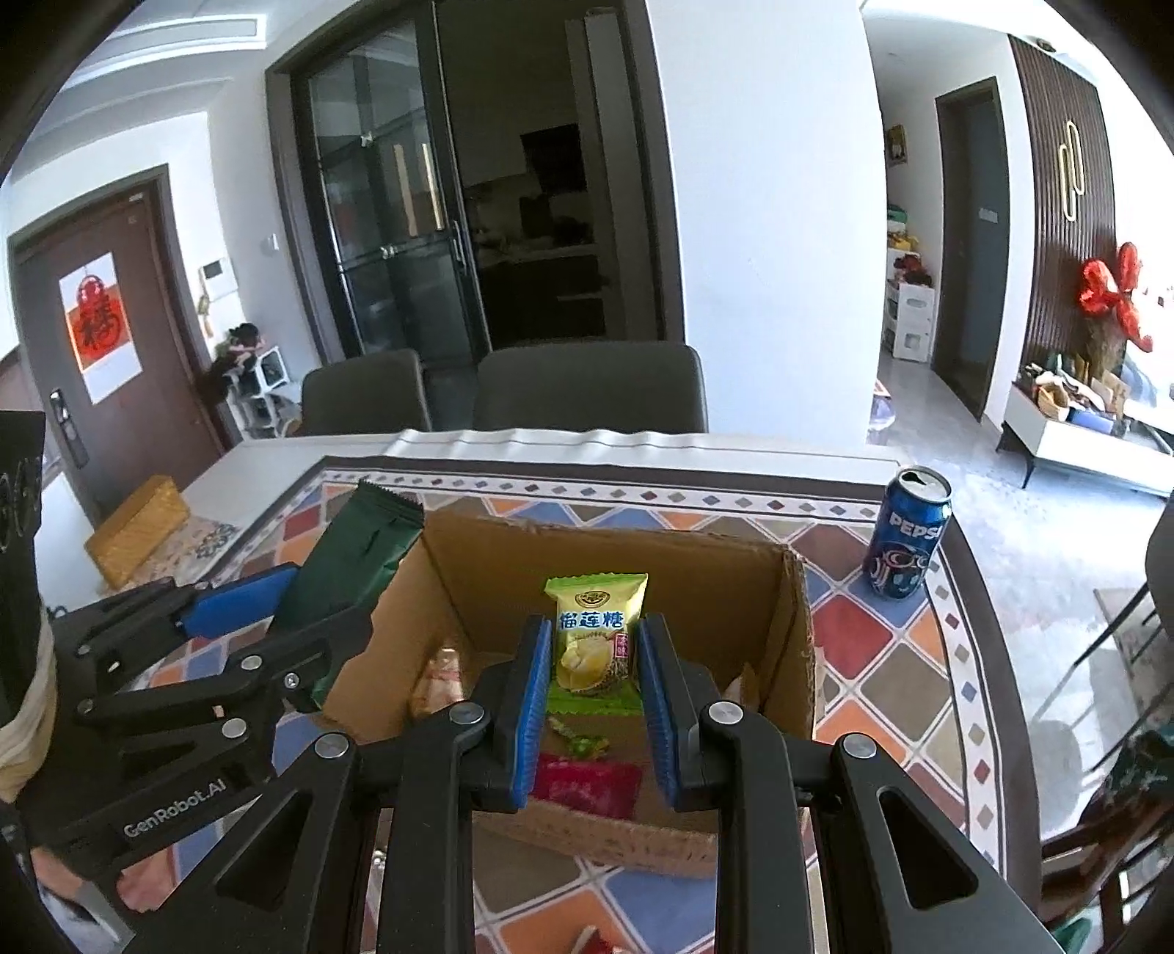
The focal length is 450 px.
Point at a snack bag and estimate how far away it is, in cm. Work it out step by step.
Pixel: (596, 610)
Edges: (596, 574), (596, 711)
Span in the image = 711 - 574 = 137 px
Real span ≈ 3.8 cm
Depth = focal length · real span / span in the image = 450 · 3.8 / 137 = 12.5 cm
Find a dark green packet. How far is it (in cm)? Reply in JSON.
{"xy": [352, 564], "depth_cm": 15.0}
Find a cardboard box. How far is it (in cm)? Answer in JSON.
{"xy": [731, 601], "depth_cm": 23.8}
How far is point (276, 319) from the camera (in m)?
1.581
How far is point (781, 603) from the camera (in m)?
0.218
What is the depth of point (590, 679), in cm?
11.0
